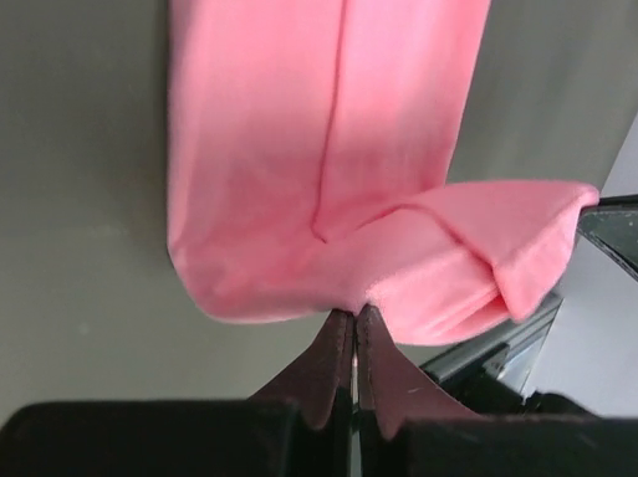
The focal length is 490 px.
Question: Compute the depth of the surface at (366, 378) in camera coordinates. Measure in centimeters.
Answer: Around 9 cm.

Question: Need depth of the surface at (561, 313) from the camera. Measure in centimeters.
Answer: Around 80 cm.

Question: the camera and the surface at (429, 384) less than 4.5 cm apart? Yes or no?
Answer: No.

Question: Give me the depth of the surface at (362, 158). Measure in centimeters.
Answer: Around 26 cm.

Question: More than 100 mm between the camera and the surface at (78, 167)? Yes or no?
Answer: Yes.

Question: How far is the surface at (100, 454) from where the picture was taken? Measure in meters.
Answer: Around 0.03 m.

